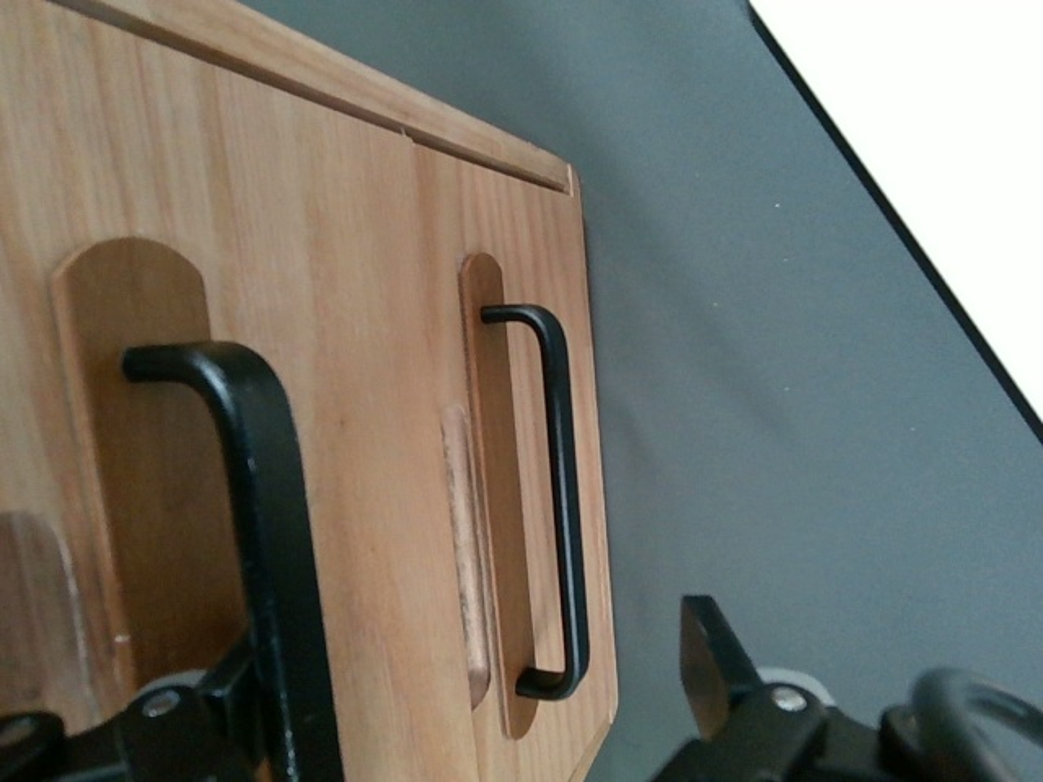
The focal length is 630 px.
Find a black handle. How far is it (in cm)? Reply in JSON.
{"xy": [237, 383], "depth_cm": 11.2}
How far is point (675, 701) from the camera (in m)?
0.392
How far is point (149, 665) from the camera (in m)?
0.122
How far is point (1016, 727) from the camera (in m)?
0.119
